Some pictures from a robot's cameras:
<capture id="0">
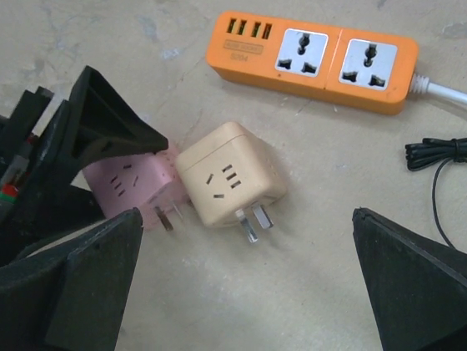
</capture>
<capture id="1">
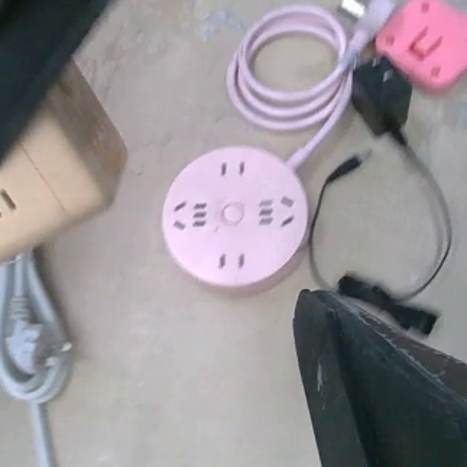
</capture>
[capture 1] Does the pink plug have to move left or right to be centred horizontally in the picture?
Left
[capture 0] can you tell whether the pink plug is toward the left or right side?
Left
